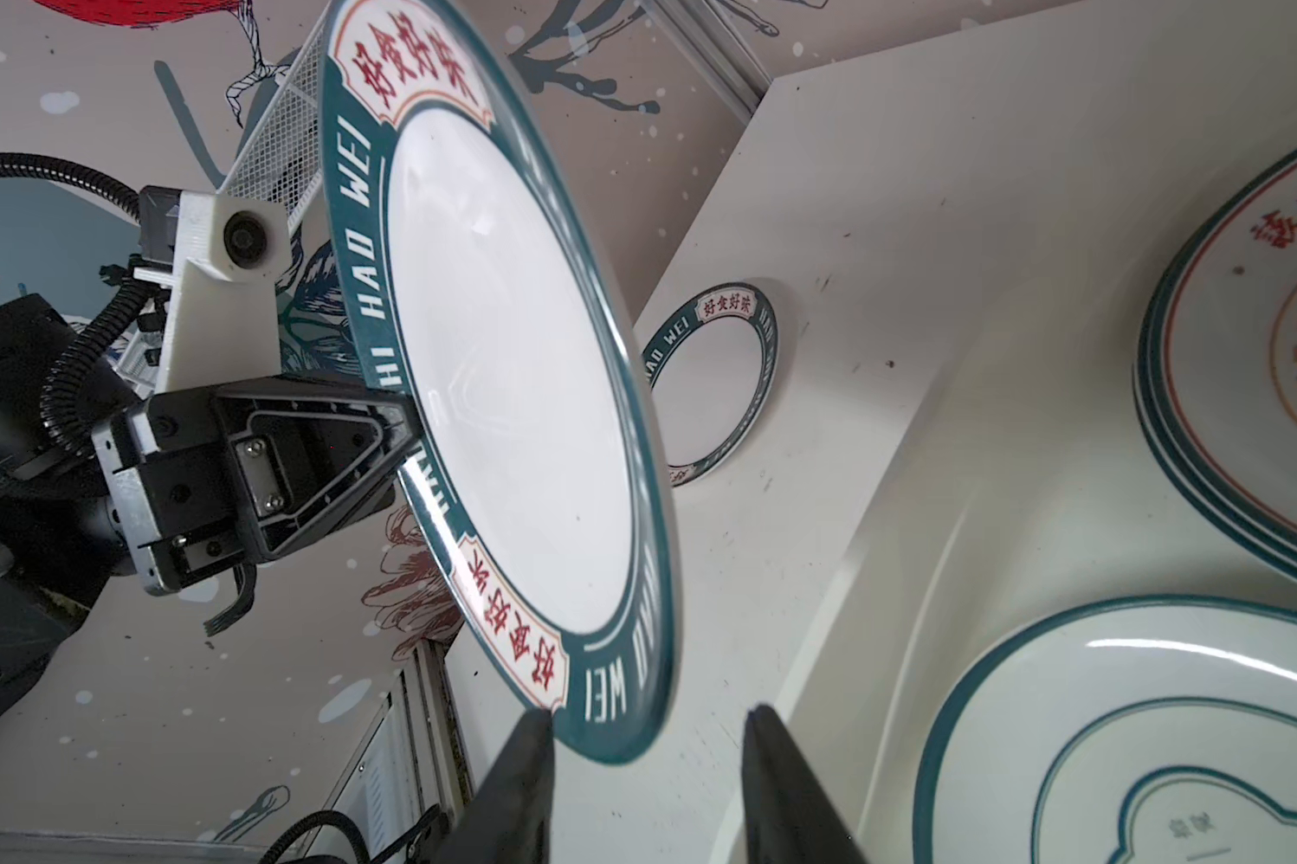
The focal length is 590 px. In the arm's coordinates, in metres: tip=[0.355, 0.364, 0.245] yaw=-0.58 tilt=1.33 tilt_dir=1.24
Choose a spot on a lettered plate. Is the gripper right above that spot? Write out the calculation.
Lettered plate: pixel (479, 298)
Going straight down, the gripper lands at: (1077, 863)
Error right in the picture: about -0.023 m
Error up in the picture: about 0.095 m
Picture right, in the arm's axes = (cos(yaw), sin(yaw)) = (cos(-0.58), sin(-0.58)) = (0.836, -0.548)
Picture up, in the arm's axes = (-sin(yaw), cos(yaw)) = (0.548, 0.836)
Move = error right * picture right + error up * picture up = -0.023 * (0.836, -0.548) + 0.095 * (0.548, 0.836) = (0.033, 0.092) m
Goal = tip + move = (0.355, 0.364) + (0.033, 0.092) = (0.388, 0.456) m
Length of the move = sqrt(0.033^2 + 0.092^2) = 0.098 m
Lined up (within 0.02 m)? 0.098 >= 0.02, so no
